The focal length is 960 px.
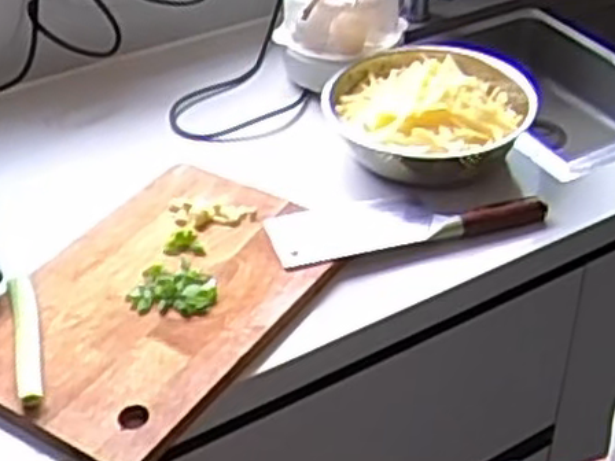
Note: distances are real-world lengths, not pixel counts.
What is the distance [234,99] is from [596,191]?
1.508ft

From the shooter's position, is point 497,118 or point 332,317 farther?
point 497,118

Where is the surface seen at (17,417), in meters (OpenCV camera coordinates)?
(-0.239, 0.154, 0.809)

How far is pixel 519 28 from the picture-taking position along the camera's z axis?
4.435 ft

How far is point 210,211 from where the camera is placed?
0.995m

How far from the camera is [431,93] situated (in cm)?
103.3

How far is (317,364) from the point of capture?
887mm

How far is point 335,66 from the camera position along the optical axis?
118.3 centimetres

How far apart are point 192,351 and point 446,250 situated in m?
0.278

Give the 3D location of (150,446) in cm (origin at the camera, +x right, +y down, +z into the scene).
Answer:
(-12.5, 17.2, 77.4)

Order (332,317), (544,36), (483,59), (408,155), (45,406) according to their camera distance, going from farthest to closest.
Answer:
(544,36), (483,59), (408,155), (332,317), (45,406)

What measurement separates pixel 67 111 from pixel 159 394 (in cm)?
54.5

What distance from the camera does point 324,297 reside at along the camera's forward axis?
0.914m

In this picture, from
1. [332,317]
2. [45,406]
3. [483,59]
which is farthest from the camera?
[483,59]

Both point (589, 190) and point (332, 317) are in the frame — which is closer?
point (332, 317)

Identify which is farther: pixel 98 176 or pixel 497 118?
pixel 98 176

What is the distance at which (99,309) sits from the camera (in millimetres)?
902

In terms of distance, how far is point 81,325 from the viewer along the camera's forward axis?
88.6 cm

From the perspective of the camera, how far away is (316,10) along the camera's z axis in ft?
3.828

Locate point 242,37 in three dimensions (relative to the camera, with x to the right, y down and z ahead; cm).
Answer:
(-9.0, -26.6, 133.5)

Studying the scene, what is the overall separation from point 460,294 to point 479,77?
291mm

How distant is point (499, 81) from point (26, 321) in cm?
58.3

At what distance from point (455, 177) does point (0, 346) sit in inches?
19.02
